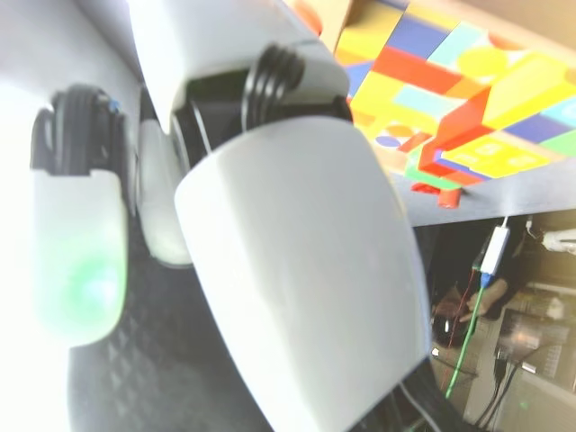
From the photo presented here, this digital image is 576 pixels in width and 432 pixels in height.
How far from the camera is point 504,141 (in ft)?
0.685

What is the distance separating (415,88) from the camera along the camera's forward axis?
22.9cm

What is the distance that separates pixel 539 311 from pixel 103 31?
254.5 centimetres

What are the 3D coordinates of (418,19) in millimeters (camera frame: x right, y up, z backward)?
(78, 130, -166)

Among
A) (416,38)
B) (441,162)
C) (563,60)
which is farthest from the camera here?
(441,162)

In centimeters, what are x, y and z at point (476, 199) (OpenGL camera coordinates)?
(30.2, 5.4, -45.5)

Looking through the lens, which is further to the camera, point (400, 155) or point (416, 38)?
point (400, 155)

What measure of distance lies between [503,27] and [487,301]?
1341 millimetres

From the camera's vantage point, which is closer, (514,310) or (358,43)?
(358,43)

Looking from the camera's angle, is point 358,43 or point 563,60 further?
point 358,43

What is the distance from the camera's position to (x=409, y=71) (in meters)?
0.211

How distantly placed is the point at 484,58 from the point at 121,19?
31.0cm

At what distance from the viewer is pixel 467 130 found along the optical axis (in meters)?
0.214

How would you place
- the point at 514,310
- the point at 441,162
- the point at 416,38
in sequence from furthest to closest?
the point at 514,310 > the point at 441,162 > the point at 416,38

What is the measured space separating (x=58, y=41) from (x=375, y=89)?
287mm

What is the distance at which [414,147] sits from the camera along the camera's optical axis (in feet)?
1.074

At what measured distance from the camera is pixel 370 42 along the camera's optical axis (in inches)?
7.75

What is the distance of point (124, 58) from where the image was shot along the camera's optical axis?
1.077ft

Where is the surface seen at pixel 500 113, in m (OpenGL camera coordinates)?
(0.138, 0.078, -0.180)

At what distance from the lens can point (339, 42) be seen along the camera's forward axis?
205 mm

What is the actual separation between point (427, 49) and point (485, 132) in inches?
2.95

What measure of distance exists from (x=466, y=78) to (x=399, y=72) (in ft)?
0.158

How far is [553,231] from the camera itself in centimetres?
91.7
